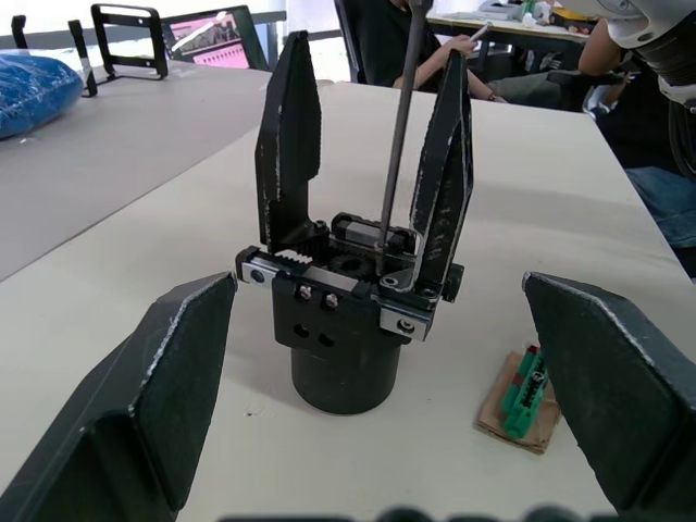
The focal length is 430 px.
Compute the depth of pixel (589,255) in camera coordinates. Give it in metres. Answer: 0.298
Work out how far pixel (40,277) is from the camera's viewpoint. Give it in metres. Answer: 0.244
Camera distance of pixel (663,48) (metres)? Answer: 0.252
